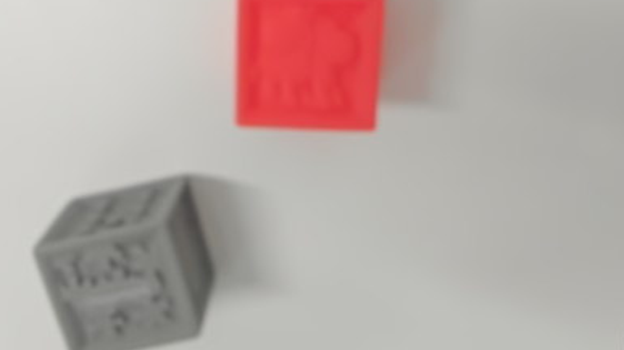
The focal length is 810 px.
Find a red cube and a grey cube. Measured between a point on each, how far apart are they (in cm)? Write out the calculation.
Red cube: pixel (310, 25), depth ~ 29.9 cm
Grey cube: pixel (123, 262), depth ~ 32.6 cm
Gap across the image ~ 11.8 cm
Depth gap = 32.6 - 29.9 = 2.7 cm
Total distance = sqrt(gap across the image**2 + depth gap**2) = sqrt(11.8**2 + 2.7**2) = 12.1 cm
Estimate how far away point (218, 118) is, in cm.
36.3
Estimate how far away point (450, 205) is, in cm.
37.4
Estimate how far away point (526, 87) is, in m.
0.36
